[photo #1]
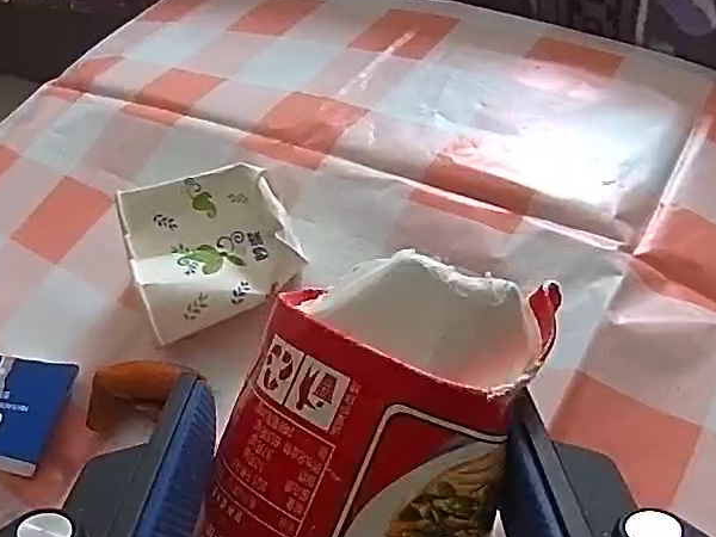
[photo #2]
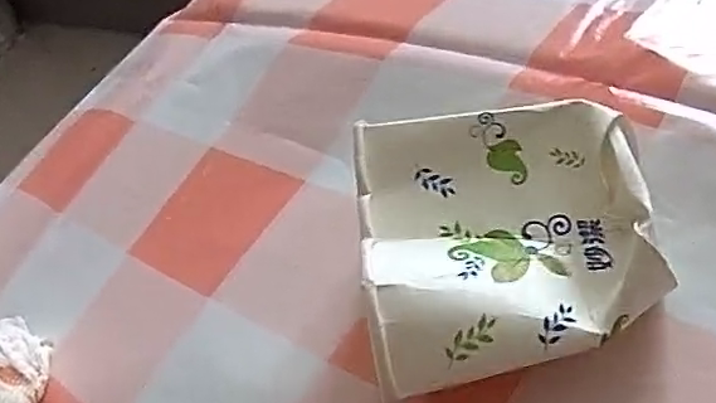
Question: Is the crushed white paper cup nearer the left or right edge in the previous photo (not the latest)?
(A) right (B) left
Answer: B

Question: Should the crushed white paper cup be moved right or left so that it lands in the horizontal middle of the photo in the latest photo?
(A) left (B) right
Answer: A

